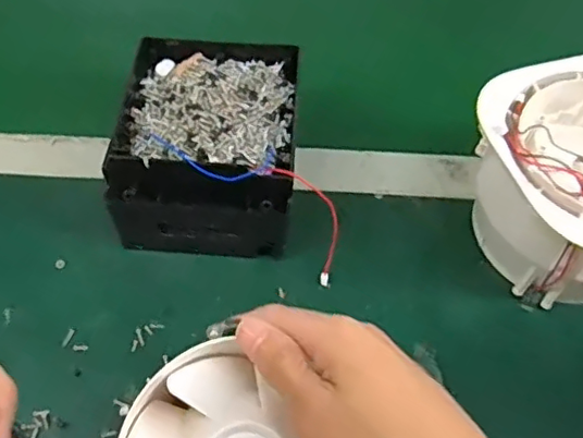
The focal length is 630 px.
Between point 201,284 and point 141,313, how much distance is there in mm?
43

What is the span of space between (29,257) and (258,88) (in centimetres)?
19.8

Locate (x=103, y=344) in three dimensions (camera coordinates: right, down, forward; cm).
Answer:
(-12.0, 7.9, 39.8)

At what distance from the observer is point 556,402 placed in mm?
414

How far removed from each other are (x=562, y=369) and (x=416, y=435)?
0.710 feet

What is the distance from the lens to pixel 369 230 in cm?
45.5

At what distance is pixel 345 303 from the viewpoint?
42.0cm

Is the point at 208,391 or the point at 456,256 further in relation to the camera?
the point at 456,256

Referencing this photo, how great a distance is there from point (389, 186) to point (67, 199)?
0.240m

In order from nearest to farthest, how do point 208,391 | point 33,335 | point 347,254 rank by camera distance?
point 208,391 → point 33,335 → point 347,254

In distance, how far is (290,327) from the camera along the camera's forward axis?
0.293 meters

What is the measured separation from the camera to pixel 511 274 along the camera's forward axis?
42.9 cm

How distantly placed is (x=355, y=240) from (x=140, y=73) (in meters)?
0.195

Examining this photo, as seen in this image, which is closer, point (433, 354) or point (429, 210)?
point (433, 354)

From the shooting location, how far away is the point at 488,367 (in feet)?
1.386

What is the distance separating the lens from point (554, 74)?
1.356ft

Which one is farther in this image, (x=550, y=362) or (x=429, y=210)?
(x=429, y=210)

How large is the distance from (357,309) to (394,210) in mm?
86

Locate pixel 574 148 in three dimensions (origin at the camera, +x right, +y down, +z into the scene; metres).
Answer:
(0.181, -0.047, 0.415)

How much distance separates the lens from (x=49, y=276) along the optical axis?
42.1cm

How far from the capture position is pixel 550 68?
41.6cm

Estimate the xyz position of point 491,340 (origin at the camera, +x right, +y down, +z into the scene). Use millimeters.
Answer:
(130, 78, 429)

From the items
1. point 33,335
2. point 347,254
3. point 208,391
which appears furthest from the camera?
point 347,254
